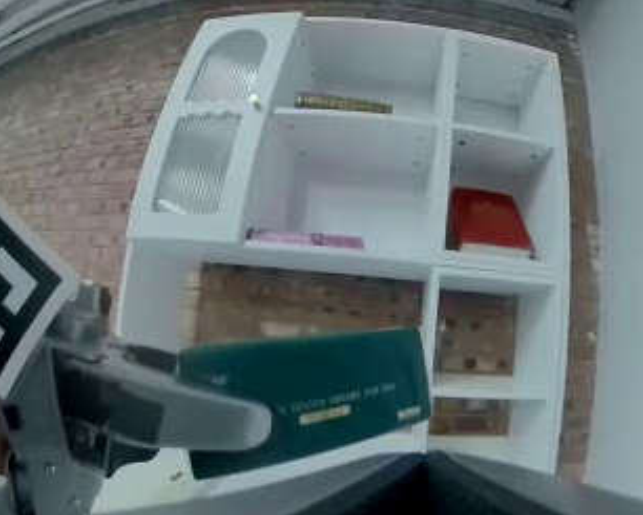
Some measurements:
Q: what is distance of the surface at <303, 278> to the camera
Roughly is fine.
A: Maybe 98cm.
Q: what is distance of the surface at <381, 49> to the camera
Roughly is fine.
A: Maybe 84cm.
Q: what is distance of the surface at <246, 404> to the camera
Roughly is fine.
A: Maybe 15cm.
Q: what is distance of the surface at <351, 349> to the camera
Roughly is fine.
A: Maybe 19cm.
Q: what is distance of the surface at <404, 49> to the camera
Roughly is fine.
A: Maybe 82cm.
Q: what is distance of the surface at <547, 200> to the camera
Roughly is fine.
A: Maybe 62cm.
